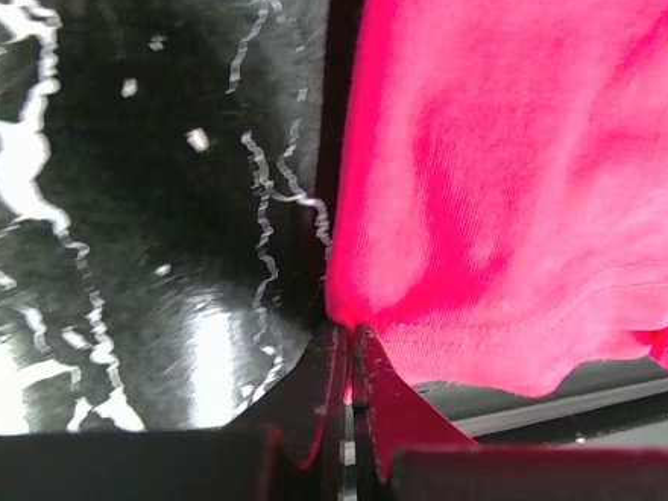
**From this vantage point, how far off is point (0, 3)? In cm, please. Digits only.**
9.2

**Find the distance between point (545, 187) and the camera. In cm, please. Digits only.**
13.7

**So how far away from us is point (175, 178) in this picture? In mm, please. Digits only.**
116

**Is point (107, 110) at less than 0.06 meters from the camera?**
No

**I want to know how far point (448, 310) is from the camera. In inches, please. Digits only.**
5.8

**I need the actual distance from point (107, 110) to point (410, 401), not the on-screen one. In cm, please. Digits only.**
7.2

